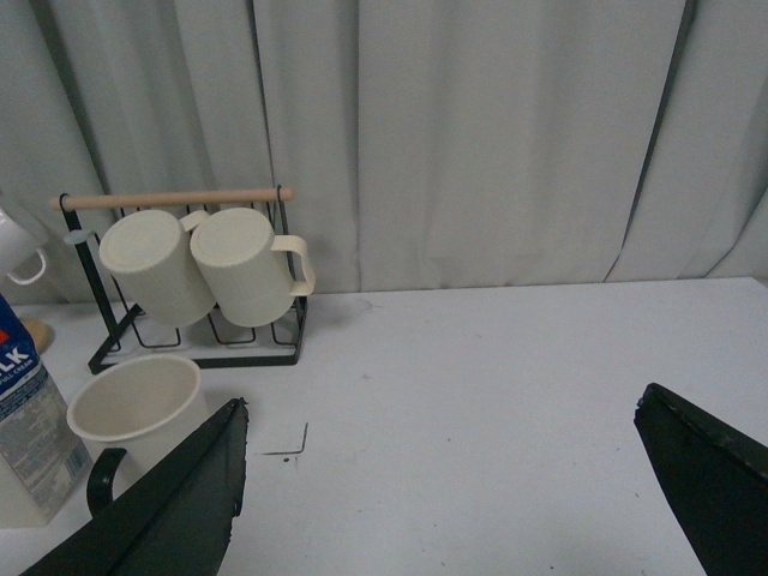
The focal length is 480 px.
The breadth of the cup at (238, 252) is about 95 mm.
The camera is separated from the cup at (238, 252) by 423 mm.
